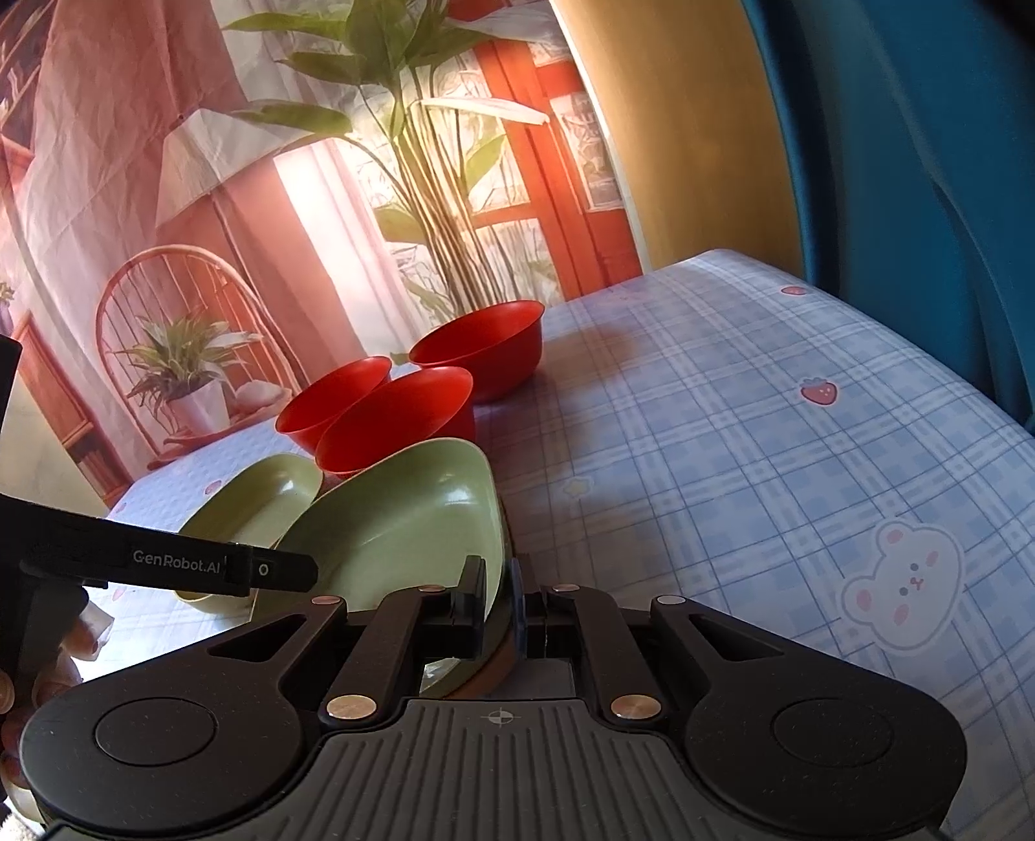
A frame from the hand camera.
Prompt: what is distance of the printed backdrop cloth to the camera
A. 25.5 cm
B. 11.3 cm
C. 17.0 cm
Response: A. 25.5 cm

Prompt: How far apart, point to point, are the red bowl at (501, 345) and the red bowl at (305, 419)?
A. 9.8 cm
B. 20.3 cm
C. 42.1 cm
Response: B. 20.3 cm

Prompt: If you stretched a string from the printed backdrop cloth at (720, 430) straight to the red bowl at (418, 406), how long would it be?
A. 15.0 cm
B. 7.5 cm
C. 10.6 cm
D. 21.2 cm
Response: D. 21.2 cm

